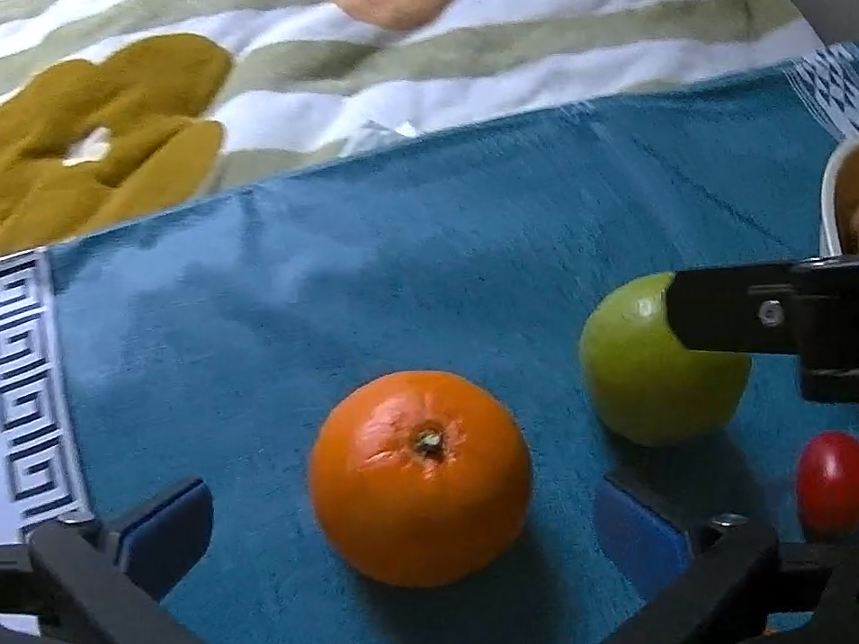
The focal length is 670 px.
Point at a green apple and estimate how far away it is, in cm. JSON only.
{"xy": [660, 367], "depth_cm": 17.5}
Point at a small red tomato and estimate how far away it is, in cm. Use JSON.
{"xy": [837, 481], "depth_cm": 18.0}
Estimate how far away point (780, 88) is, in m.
0.321
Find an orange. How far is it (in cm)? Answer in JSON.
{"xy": [422, 488], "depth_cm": 15.0}
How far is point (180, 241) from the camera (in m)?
0.231
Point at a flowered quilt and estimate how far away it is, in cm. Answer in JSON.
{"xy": [237, 7], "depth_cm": 58.9}
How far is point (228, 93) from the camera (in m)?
0.531
